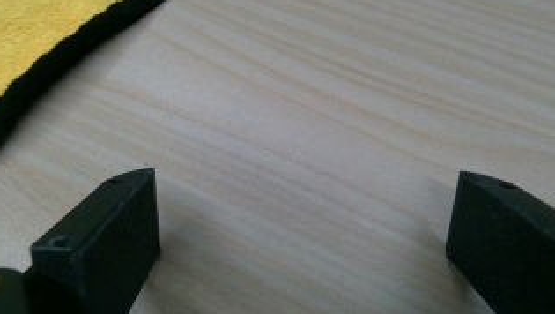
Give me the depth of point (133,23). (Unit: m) 0.148 meters
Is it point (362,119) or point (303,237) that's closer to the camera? Point (303,237)
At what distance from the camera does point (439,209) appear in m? 0.113 meters
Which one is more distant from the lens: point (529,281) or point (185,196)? Point (185,196)
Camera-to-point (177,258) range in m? 0.104 meters
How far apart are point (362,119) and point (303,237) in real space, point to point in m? 0.045 meters
